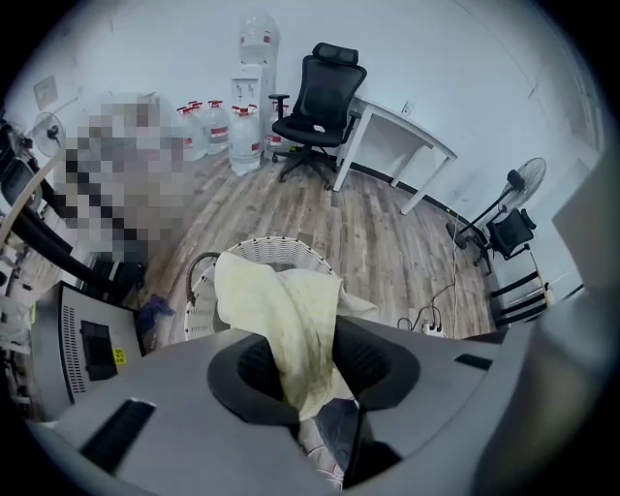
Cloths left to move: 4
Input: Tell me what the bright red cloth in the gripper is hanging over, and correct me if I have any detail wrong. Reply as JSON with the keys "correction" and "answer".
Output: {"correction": "The cloth in the gripper is pale yellow, not bright red.", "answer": "It is hanging over the edge of a white woven basket."}
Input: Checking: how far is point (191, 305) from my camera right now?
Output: 1.0 feet
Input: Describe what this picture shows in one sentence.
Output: A gripper holds a pale yellow cloth near a white woven basket, in a room with an office chair, a white table, large water bottles and a fan.
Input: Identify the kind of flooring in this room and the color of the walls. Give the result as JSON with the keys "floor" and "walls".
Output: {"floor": "wood-look planks", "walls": "white"}
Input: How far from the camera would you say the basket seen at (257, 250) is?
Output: 1.6 feet
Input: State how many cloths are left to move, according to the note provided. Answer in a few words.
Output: 4 cloths
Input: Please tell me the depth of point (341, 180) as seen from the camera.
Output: 4.2 feet
